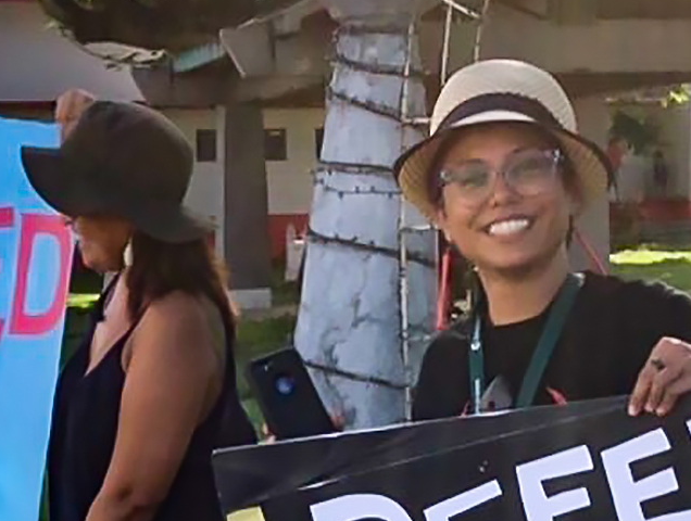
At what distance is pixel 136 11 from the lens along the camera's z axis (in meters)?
18.0

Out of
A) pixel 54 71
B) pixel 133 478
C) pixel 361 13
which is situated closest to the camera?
pixel 133 478

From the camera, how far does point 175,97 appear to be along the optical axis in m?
19.9

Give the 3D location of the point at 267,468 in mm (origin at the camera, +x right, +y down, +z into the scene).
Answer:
(-108, 292, 2389)

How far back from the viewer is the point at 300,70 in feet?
46.5

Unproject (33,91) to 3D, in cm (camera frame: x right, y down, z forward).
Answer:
(-523, -284, 2855)

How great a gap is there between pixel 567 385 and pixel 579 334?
0.07 m

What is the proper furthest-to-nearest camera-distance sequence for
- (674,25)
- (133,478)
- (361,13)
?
(674,25), (361,13), (133,478)

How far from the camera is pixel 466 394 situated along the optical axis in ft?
8.35

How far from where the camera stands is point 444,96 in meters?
2.59

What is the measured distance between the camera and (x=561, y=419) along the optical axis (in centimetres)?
232

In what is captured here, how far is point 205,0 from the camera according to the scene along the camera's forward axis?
17.8 meters

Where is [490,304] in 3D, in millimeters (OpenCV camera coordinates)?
(211, 65, 2533)

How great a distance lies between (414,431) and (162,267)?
0.80 meters

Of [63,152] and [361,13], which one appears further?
[361,13]

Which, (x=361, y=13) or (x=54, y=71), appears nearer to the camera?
(x=361, y=13)

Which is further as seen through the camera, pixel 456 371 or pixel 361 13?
pixel 361 13

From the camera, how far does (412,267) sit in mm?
6703

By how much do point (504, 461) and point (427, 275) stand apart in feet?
14.6

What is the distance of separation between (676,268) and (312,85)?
8081 mm

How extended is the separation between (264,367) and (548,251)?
1.55 feet

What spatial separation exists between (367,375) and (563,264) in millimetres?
4232

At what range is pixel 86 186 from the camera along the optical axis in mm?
2966
